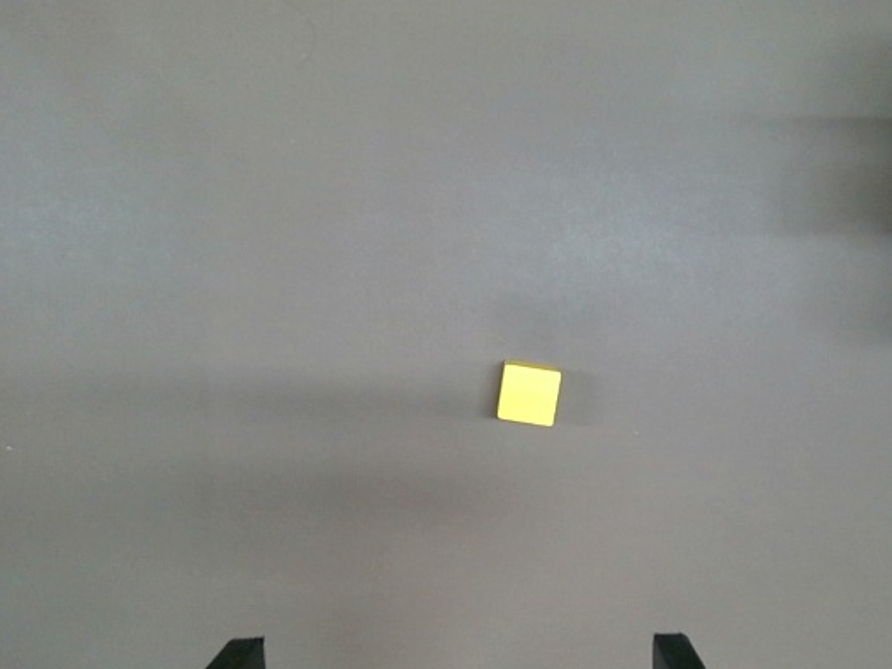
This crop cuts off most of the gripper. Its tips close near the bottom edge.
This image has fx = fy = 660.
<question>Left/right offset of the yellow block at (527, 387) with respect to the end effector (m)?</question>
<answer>0.036m right</answer>
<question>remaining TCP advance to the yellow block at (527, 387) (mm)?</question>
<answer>421mm</answer>
